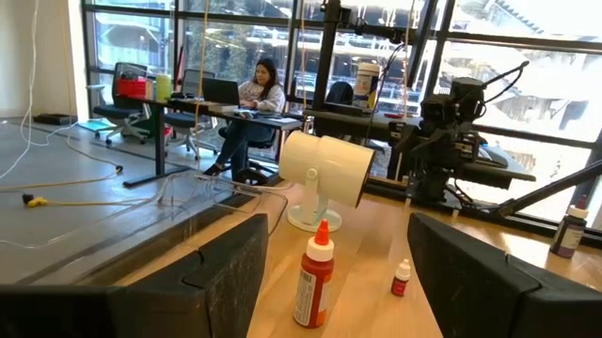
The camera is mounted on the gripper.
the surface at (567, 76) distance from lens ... 2.82m
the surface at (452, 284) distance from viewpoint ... 0.08m
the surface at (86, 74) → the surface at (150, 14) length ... 1.29m
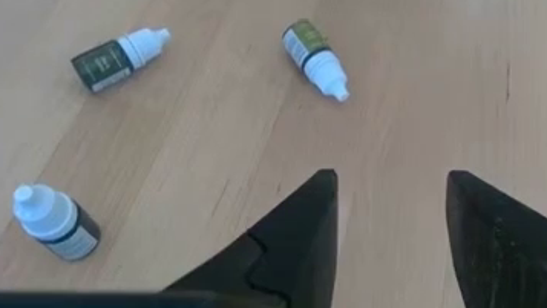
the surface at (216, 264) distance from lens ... 0.07m
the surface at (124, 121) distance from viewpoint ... 0.25m
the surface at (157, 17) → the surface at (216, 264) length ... 0.24m
